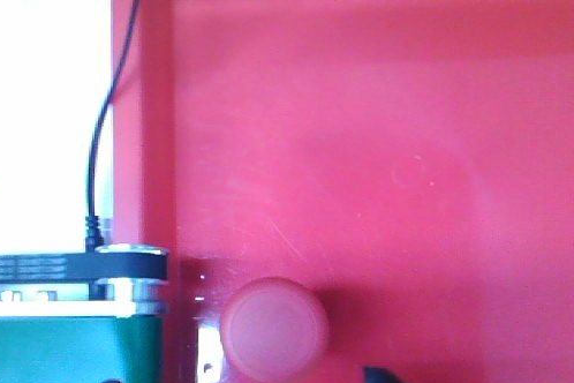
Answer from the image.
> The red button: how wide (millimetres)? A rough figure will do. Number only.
36
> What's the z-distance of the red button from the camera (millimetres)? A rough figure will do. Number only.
194
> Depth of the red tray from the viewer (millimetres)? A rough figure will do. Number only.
273
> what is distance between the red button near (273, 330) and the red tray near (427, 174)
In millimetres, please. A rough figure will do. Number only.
129
